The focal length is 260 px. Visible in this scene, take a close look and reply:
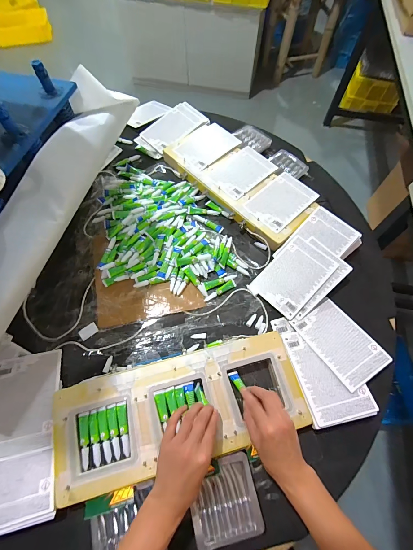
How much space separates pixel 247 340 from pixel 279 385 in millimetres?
97

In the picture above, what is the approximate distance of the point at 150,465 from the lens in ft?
1.36

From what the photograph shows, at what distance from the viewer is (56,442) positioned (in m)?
0.42

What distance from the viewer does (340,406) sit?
45.7 cm

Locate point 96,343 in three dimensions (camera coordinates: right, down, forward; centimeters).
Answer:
(-22.3, 14.0, 52.8)

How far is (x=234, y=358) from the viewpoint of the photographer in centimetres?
48.8

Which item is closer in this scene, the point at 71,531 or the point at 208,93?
the point at 71,531

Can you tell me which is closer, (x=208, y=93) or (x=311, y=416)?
(x=311, y=416)

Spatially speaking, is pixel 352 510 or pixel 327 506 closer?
pixel 327 506

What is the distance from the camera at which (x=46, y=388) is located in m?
0.48

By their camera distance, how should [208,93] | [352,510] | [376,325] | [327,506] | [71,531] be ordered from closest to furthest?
[327,506] < [71,531] < [376,325] < [352,510] < [208,93]

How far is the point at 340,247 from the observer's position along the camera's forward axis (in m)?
0.59

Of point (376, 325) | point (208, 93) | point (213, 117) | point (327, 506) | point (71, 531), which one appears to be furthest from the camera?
point (208, 93)

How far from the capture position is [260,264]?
619 millimetres

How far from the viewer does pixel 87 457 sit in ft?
1.38

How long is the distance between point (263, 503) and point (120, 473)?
0.776 ft

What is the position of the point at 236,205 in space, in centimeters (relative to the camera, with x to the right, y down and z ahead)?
(7.5, -17.3, 64.7)

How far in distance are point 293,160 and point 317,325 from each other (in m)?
0.48

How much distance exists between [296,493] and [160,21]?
2.67m

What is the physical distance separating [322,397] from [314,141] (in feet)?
6.83

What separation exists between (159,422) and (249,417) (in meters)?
0.15

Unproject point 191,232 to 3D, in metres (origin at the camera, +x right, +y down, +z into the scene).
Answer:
(-0.036, -0.102, 0.625)

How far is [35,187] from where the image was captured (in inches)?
18.04
